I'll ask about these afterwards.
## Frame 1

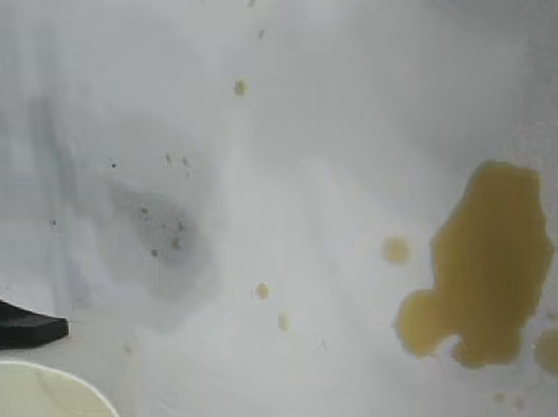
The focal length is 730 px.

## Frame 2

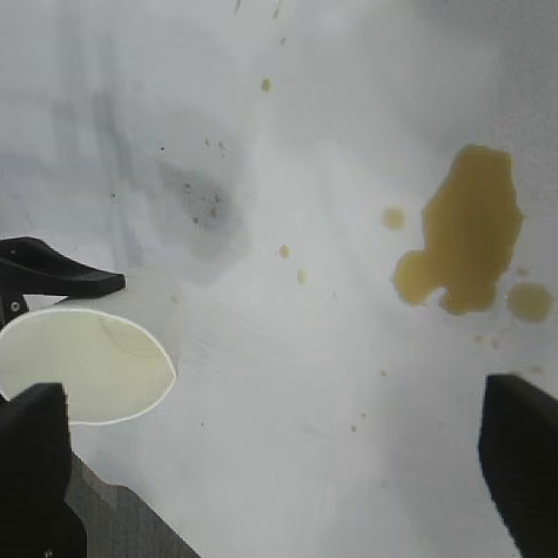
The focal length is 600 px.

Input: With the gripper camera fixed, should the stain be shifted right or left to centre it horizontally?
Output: left
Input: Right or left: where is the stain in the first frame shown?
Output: right
